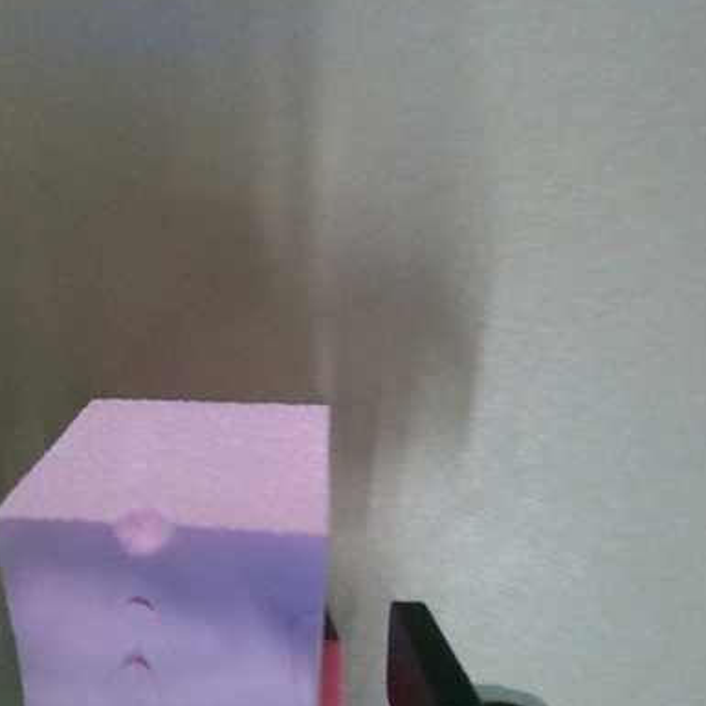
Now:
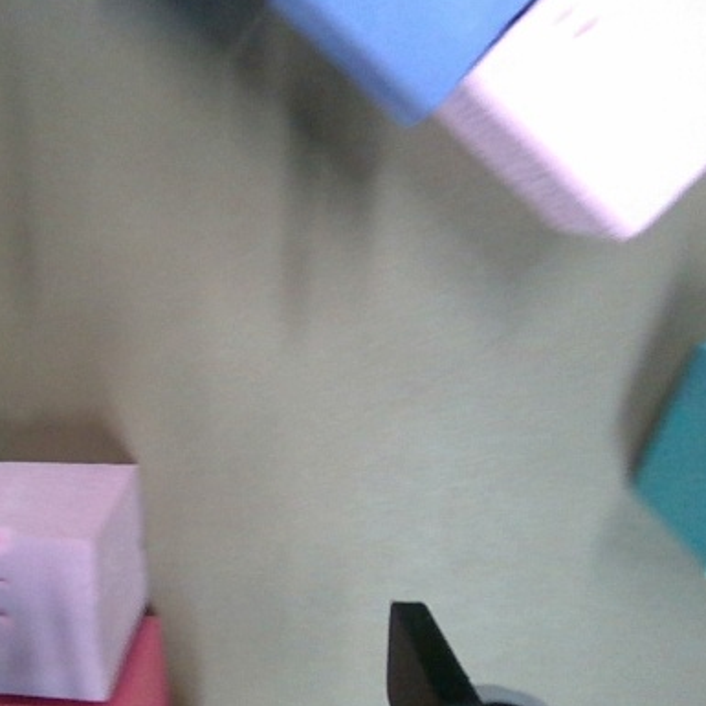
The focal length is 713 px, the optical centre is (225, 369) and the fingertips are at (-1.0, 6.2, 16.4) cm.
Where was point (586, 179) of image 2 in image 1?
out of view
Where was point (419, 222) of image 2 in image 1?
out of view
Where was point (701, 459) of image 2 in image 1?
out of view
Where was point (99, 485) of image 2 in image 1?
[286, 435]
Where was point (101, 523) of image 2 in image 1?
[324, 500]
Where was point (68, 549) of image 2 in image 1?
[280, 548]
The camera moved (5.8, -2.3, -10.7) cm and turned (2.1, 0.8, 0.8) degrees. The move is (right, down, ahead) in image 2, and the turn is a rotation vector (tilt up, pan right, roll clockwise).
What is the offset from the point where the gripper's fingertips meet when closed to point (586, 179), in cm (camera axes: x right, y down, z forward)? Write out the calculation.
Same point in image 1: out of view, so can't triangulate
Estimated depth ≈ 17.7 cm
Right of the camera = (x - centre x) · depth / focal length = (586 - 225) · 17.7 / 713 = 9.0 cm
Down from the camera = (y - centre y) · depth / focal length = (179 - 369) · 17.7 / 713 = -4.7 cm
From the fingertips = (right, down, depth) - fingertips = (9.0, -4.7, 17.7) - (-1.0, 6.2, 16.4) = (10.0, -10.9, 1.3) cm
Between the fingers? no
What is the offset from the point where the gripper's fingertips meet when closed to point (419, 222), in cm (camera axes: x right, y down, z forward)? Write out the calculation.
Same point in image 1: out of view, so can't triangulate
Estimated depth ≈ 24.1 cm
Right of the camera = (x - centre x) · depth / focal length = (419 - 225) · 24.1 / 713 = 6.6 cm
Down from the camera = (y - centre y) · depth / focal length = (222 - 369) · 24.1 / 713 = -5.0 cm
From the fingertips = (right, down, depth) - fingertips = (6.6, -5.0, 24.1) - (-1.0, 6.2, 16.4) = (7.6, -11.2, 7.7) cm
Between the fingers? no
